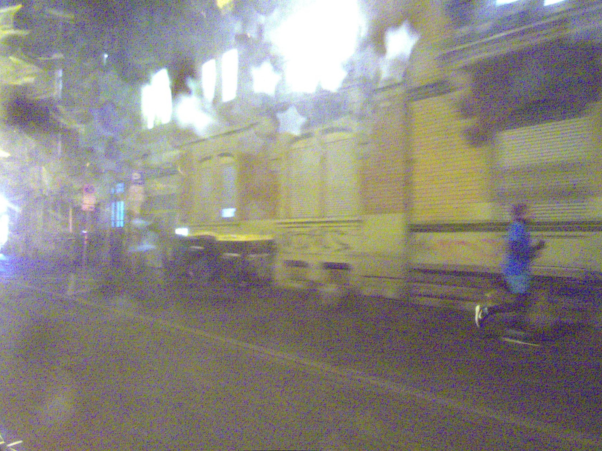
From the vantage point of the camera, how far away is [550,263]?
20.4 ft

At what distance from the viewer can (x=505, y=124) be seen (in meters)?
6.85

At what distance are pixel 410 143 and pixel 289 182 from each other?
10.9 feet

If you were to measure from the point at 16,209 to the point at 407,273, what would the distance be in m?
27.9

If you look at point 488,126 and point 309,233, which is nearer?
point 488,126

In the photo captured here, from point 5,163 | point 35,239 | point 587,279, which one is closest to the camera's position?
point 587,279

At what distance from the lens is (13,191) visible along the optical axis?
25.6 meters

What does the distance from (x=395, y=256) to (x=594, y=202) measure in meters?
3.26

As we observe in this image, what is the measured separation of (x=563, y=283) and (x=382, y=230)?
124 inches

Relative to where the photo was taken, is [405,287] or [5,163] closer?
[405,287]

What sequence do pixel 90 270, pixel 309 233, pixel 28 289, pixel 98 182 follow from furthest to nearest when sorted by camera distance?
1. pixel 98 182
2. pixel 90 270
3. pixel 28 289
4. pixel 309 233

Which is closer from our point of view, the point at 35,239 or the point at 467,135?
the point at 467,135

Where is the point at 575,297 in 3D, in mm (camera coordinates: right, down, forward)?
(4313, 1105, 6152)

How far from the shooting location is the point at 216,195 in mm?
11709

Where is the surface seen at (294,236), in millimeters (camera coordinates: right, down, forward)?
(-156, 272, 9452)

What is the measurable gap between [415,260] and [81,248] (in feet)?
47.7

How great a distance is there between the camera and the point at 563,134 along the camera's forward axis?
6330 millimetres

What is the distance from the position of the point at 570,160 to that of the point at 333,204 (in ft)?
14.8

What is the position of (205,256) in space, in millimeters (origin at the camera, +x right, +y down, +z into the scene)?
(-2770, 872, 10786)

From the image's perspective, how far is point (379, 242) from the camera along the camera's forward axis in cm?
804

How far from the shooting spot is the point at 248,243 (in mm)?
8905

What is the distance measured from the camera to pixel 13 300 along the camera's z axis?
27.3 ft

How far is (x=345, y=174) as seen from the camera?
8.82 m
